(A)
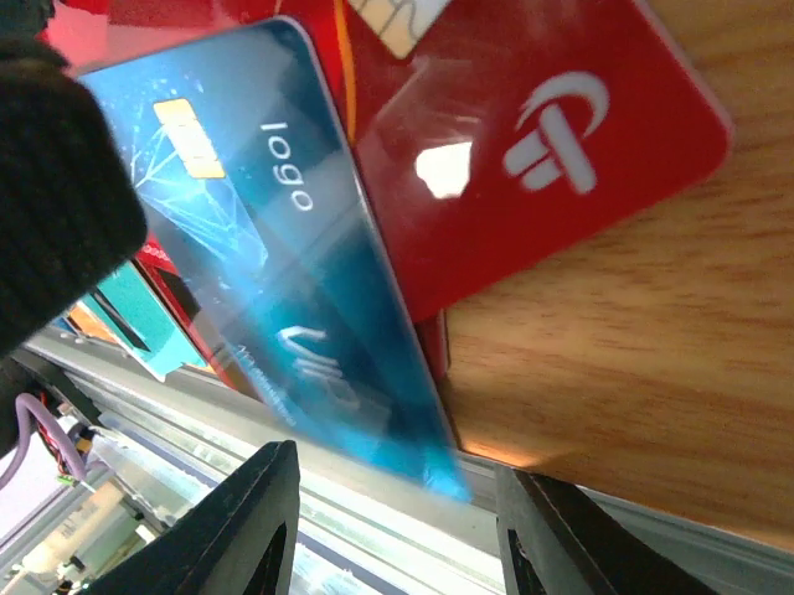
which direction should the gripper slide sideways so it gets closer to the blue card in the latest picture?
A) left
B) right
A)
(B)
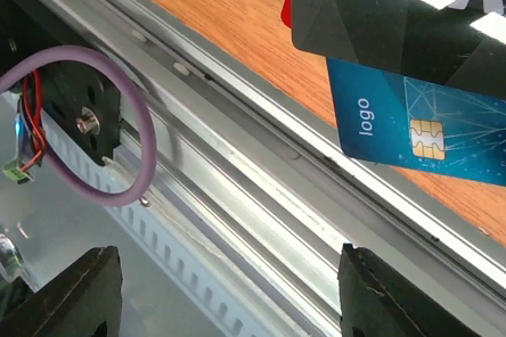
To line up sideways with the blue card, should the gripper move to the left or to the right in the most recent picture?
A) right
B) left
A)
